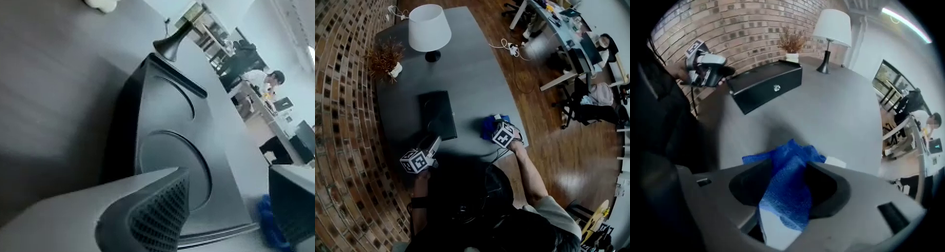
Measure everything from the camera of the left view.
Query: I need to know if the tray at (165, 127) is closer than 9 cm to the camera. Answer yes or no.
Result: No.
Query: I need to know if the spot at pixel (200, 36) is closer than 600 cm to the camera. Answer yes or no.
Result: Yes.
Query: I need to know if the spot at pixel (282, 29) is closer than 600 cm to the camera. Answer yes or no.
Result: Yes.
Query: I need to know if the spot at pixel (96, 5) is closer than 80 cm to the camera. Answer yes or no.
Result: Yes.
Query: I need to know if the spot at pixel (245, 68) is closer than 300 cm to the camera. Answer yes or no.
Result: Yes.
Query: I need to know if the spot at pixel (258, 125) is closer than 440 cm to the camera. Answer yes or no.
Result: Yes.
